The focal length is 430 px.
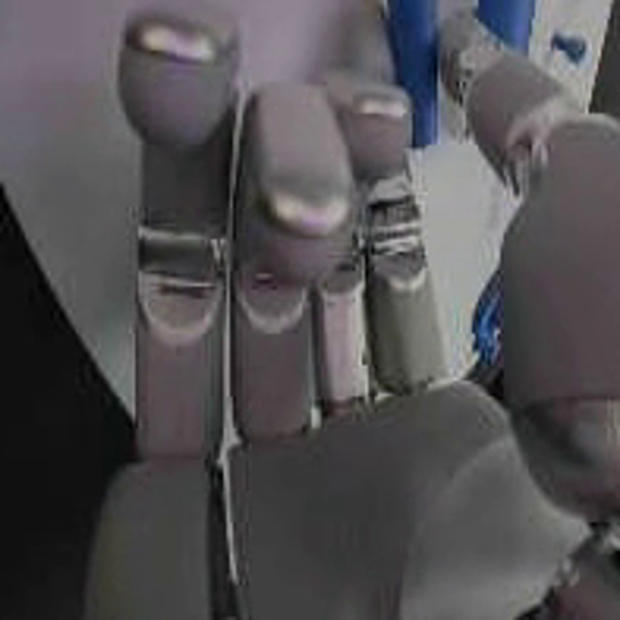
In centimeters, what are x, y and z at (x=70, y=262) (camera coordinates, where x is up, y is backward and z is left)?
(0.6, -11.1, 6.6)

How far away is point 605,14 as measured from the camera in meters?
0.232

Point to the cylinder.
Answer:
(413, 36)

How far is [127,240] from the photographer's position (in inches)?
4.64

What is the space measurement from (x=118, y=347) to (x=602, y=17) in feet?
1.146

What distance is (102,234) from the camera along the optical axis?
0.369 feet

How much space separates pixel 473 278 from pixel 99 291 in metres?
0.236

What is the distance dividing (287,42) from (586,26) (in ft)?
0.793

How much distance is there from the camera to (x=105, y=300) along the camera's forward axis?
0.404ft

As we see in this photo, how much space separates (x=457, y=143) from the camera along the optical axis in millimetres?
184

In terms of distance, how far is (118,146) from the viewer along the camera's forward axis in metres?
0.102

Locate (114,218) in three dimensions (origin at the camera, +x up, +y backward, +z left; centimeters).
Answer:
(1.6, -11.2, 5.4)

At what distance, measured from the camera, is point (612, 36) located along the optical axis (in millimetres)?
268

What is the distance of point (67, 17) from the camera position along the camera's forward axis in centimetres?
7.9
